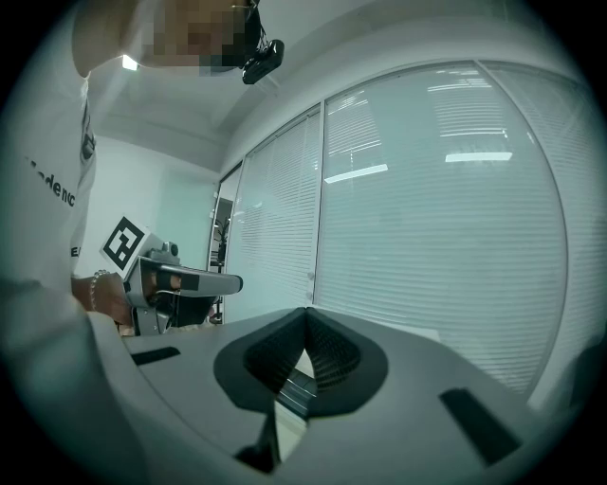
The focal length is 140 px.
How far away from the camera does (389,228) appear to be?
480 millimetres

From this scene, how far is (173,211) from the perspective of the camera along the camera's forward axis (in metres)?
1.54

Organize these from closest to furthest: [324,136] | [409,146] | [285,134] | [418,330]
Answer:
[418,330] < [409,146] < [324,136] < [285,134]

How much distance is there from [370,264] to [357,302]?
0.16 metres

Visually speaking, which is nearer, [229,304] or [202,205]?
[229,304]

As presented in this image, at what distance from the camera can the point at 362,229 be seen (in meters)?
0.55

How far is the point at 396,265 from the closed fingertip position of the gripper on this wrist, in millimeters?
476

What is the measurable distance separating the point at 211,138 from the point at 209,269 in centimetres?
221.5

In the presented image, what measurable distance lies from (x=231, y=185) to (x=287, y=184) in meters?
1.42

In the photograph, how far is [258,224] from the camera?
104.1 cm

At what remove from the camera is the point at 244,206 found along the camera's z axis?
49.27 inches

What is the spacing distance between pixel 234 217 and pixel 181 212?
107.2 centimetres

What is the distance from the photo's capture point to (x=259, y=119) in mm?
1437

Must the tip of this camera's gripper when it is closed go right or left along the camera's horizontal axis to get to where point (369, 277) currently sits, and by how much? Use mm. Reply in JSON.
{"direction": "right", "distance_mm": 252}

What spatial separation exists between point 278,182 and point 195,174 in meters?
1.77

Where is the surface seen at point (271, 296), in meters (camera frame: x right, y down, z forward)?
(-0.201, 0.346, 0.838)

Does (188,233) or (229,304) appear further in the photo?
(188,233)

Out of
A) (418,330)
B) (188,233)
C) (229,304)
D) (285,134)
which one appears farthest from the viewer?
(188,233)

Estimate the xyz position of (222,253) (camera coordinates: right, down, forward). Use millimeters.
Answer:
(-1285, 194, 2063)

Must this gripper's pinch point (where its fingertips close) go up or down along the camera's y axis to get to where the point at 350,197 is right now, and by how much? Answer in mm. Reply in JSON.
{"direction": "up", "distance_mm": 245}

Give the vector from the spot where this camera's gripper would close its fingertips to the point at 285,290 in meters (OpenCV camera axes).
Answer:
(-0.096, 0.222, 0.663)

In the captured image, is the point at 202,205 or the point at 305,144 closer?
the point at 305,144

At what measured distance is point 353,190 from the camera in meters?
0.59

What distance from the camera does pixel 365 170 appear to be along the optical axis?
22.24 inches

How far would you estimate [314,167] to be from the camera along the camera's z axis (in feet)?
2.52

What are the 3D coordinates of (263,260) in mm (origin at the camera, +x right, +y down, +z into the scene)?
(-278, 135, 940)

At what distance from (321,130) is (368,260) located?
2.706 ft
